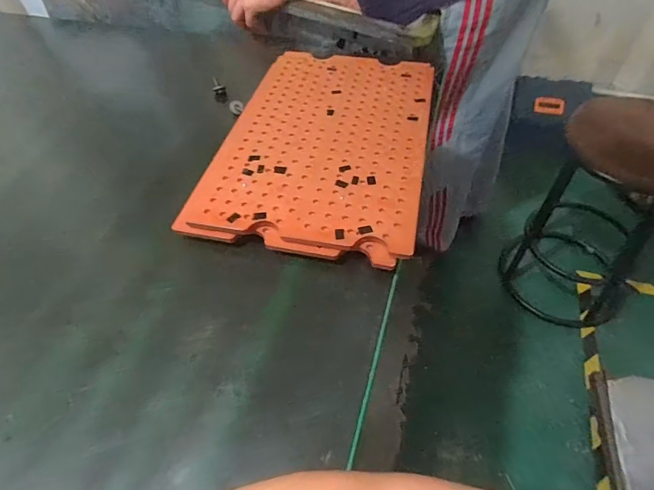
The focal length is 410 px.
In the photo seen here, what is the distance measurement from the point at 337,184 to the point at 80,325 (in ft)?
1.01

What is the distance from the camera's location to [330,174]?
0.50 m

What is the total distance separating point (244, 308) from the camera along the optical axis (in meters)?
0.42

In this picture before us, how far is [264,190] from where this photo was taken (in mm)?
484

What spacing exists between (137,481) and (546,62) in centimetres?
170.0

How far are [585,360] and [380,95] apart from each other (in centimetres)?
89.3

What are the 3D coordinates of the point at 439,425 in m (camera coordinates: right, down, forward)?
(0.280, 0.448, 1.028)

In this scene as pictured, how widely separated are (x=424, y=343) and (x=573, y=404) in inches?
14.99

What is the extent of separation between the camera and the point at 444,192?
3.647 feet

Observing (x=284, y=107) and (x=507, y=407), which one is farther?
(x=507, y=407)

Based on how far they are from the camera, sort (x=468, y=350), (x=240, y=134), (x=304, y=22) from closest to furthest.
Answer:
(x=240, y=134), (x=304, y=22), (x=468, y=350)

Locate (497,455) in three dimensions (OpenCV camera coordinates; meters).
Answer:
(0.415, 0.512, 1.003)

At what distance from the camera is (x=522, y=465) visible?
0.98 metres

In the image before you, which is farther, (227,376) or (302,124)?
(302,124)

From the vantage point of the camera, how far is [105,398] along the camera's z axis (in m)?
0.37

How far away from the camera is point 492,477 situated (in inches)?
36.80

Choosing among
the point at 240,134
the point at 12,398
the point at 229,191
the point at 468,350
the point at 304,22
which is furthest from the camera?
the point at 468,350

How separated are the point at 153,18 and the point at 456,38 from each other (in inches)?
27.12

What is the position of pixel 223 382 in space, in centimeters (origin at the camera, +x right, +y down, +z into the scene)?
(-9.4, 12.5, 37.6)

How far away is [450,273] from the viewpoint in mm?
1250

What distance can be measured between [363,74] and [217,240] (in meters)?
0.35

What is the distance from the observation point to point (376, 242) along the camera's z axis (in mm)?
439

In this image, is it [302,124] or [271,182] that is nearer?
[271,182]
